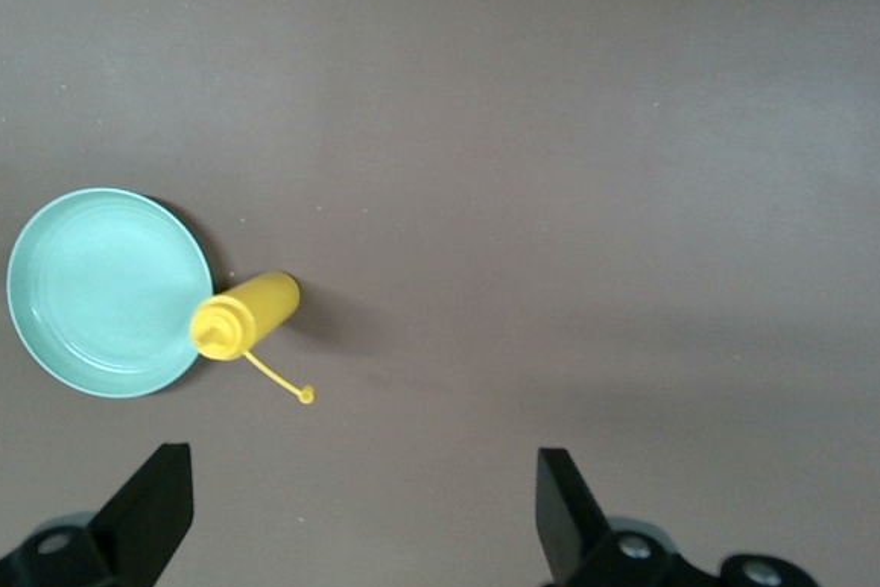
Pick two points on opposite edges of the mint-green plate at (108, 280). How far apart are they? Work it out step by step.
Physical size ≈ 19.5 cm
Edges: (83, 390), (130, 194)
Size in the image = √((130 − 83)² + (390 − 194)²) = 202 px
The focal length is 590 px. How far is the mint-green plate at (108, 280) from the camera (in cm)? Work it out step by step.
Distance = focal length × physical size / size in the image = 590 × 19.5 / 202 = 57.0 cm
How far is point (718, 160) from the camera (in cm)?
52.1
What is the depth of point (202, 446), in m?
0.583
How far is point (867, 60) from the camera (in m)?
0.504
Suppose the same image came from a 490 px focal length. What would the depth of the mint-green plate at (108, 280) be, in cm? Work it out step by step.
Distance = focal length × physical size / size in the image = 490 × 19.5 / 202 = 47.3 cm
